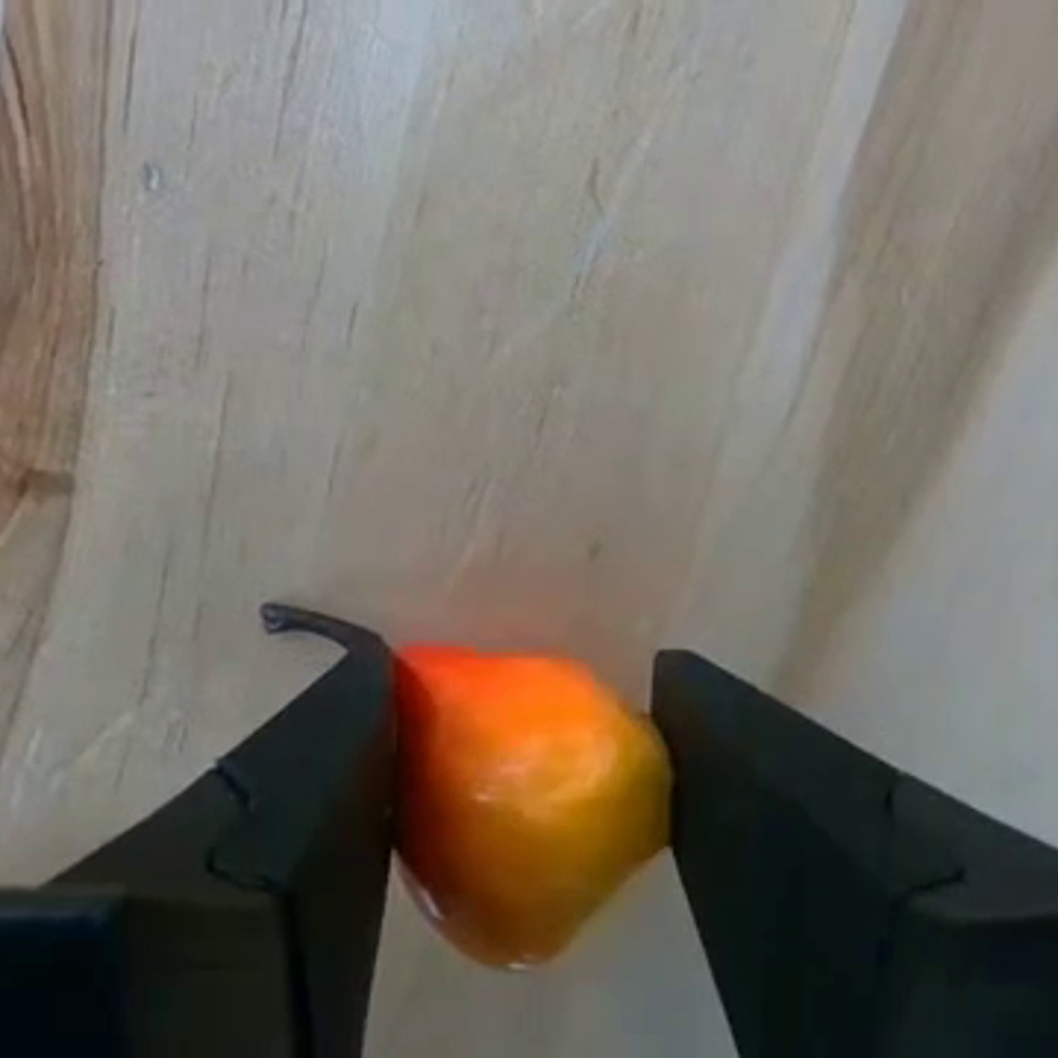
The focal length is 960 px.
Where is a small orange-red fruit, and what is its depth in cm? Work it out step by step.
Location: (518, 809)
Endpoints: (532, 655), (537, 963)
Size in the image = sqrt((537 - 532)^2 + (963 - 655)^2) = 308 px
Physical size ≈ 3.1 cm
Depth = focal length * physical size / size in the image = 960 * 3.1 / 308 = 9.7 cm
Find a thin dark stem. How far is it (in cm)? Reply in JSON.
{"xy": [310, 624], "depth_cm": 11.4}
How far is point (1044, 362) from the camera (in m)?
0.113
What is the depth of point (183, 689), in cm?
11.6
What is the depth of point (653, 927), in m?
0.126
